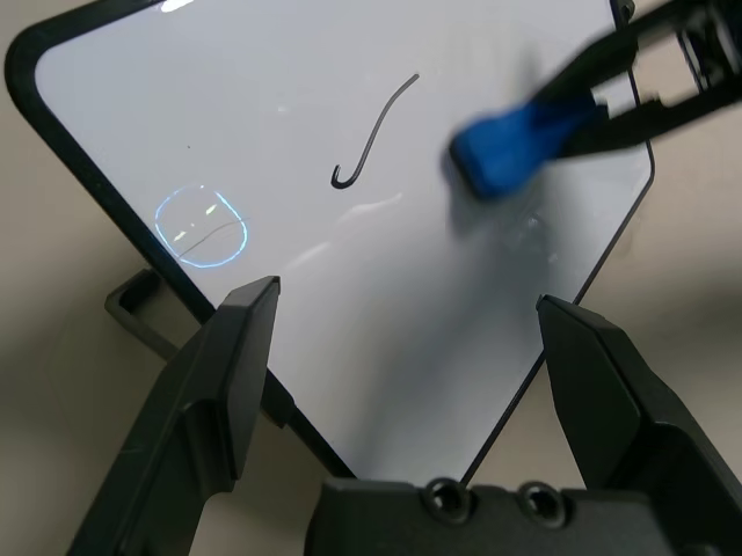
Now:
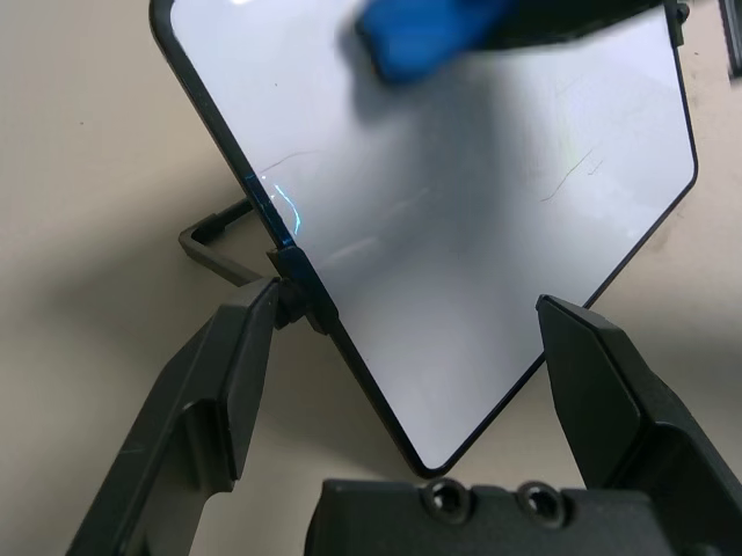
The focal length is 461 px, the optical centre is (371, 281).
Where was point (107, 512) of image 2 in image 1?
on the gripper
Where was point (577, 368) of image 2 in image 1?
on the gripper
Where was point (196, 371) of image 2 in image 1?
on the gripper
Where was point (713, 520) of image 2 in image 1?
on the gripper
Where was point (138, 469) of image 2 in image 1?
on the gripper
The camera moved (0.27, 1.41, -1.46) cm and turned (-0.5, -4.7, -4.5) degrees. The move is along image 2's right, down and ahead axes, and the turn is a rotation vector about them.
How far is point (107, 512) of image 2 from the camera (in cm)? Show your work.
In image 1: it moves with the camera, so can't triangulate
Depth by eye ≈ 5.8 cm
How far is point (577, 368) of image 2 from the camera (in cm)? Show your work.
In image 1: it moves with the camera, so can't triangulate
Depth by eye ≈ 10.2 cm
